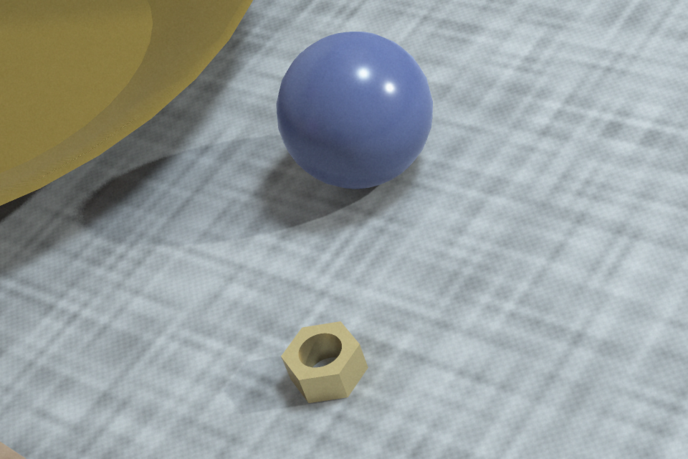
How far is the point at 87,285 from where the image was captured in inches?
15.39

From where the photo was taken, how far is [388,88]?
0.365 m

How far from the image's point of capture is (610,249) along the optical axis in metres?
0.353

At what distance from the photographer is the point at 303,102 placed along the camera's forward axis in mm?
367

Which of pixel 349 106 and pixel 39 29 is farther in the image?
pixel 39 29

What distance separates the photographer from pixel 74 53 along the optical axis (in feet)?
1.525

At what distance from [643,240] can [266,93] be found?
12.9 cm

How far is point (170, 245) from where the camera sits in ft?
1.292

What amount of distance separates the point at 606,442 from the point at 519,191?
8.3 cm

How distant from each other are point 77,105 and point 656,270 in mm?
186

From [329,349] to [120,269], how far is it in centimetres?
7.2

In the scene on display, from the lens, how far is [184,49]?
0.435 meters

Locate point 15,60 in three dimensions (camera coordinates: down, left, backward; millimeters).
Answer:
(-53, 103, -470)

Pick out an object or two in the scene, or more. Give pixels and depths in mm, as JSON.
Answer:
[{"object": "nut", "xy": [321, 348], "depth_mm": 348}]

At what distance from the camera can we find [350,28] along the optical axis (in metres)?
0.444

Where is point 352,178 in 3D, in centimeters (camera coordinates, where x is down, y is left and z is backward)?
(-1.3, -0.2, -37.4)

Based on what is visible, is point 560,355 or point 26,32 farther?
point 26,32

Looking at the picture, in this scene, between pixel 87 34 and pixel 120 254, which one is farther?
pixel 87 34
